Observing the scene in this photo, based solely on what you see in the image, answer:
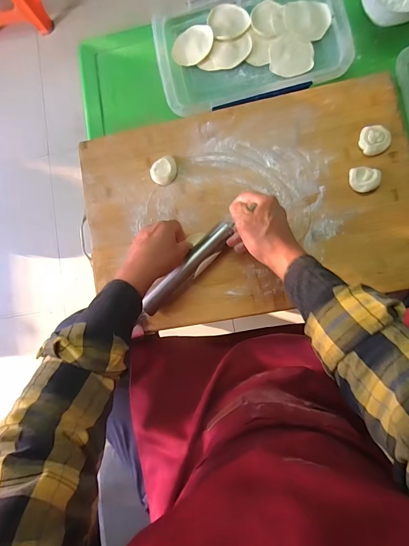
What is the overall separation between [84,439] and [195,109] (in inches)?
22.49

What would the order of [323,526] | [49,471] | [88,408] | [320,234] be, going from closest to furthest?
1. [323,526]
2. [49,471]
3. [88,408]
4. [320,234]

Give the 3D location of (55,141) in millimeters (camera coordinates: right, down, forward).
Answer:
(-575, -506, 1219)

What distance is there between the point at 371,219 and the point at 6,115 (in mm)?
1349

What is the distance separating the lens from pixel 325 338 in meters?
0.35

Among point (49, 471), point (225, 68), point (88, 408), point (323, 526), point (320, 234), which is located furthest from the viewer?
point (225, 68)

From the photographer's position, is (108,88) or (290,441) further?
(108,88)

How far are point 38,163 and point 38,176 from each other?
5.1 cm

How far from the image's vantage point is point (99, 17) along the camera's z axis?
121.5cm

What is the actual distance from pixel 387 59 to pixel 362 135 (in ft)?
0.58

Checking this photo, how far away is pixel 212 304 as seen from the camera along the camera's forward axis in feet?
1.84

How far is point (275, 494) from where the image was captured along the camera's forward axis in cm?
25.2

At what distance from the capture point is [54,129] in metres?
1.23

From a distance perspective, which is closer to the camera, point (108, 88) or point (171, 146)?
point (171, 146)

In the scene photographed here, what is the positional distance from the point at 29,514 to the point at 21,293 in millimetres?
1054

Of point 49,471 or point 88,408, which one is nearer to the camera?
point 49,471

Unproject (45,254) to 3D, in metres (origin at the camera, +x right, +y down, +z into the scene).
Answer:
(-0.659, -0.077, 1.313)

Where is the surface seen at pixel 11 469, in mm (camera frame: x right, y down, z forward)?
(-166, 170, 273)

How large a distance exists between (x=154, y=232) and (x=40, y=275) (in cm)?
85.8

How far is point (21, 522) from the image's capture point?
23.5cm

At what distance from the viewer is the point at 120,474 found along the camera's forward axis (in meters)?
0.60

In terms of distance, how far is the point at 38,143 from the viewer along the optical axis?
1.25 m

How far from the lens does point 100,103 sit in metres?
0.65
